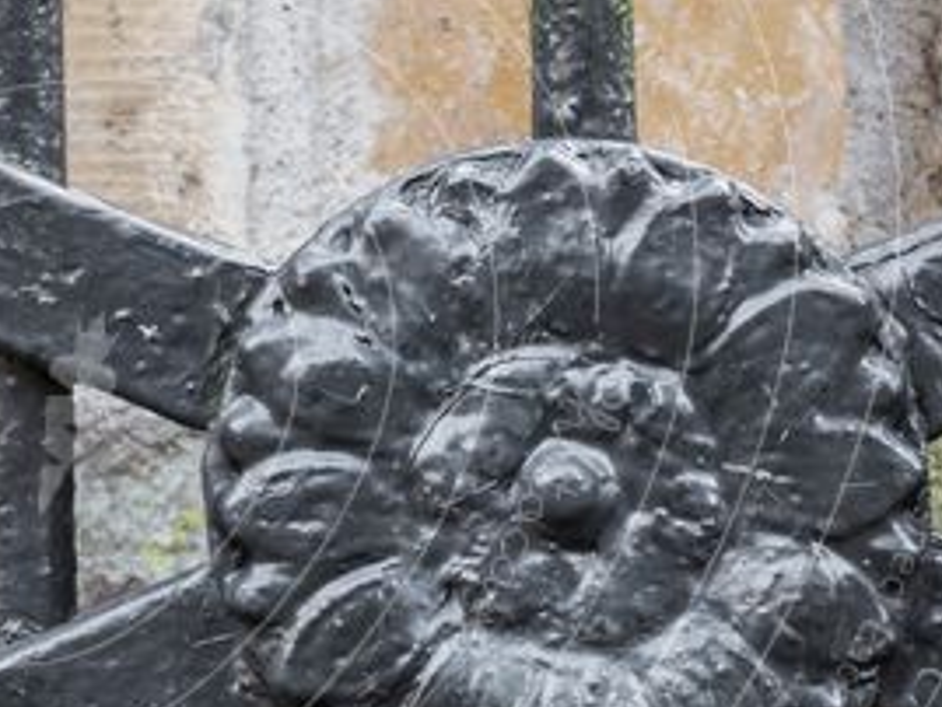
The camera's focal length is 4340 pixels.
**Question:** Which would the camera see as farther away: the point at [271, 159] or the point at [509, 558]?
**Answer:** The point at [271, 159].

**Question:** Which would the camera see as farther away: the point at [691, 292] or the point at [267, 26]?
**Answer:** The point at [267, 26].

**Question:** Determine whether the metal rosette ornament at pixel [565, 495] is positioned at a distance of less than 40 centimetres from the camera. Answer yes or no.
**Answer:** No.

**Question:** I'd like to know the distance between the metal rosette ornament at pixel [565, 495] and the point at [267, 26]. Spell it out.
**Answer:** Twenty-seven centimetres.

